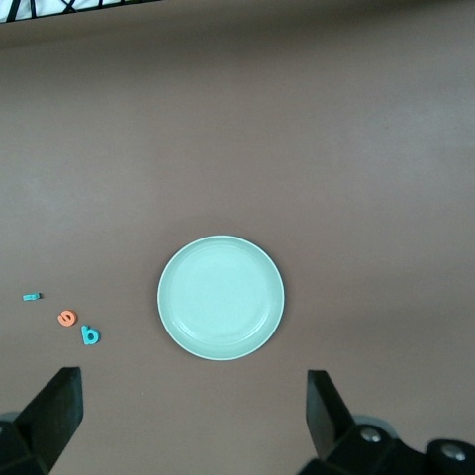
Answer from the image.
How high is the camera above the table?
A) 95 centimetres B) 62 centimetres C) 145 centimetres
B
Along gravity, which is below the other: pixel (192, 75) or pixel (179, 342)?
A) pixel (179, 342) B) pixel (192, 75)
B
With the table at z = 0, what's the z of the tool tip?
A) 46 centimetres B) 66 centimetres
A
